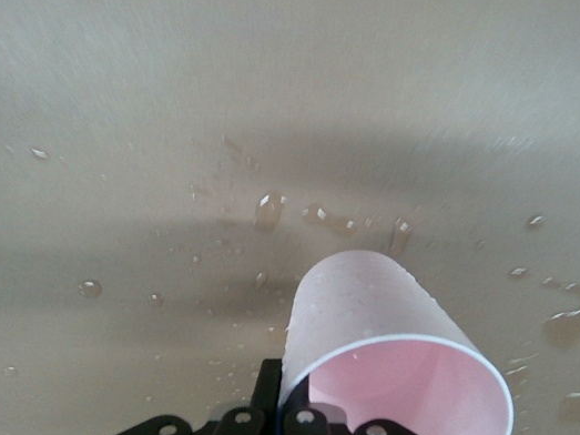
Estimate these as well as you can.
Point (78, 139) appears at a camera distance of 23.6 cm.
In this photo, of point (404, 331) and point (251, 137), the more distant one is point (251, 137).
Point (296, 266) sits 26.7 cm from the camera.
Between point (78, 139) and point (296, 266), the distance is 14.1 cm.
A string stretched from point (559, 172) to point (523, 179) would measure 2.5 cm.
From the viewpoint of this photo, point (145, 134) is 23.9 cm away.
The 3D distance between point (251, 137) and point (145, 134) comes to 5.7 cm.
